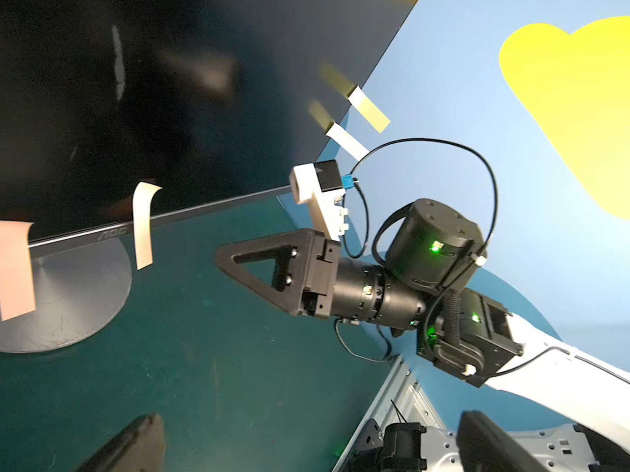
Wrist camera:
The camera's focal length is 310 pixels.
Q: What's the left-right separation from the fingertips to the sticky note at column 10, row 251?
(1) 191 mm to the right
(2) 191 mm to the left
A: 2
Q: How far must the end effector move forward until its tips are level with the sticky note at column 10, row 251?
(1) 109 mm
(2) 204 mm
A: 1
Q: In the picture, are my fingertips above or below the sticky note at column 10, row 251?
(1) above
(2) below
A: 2
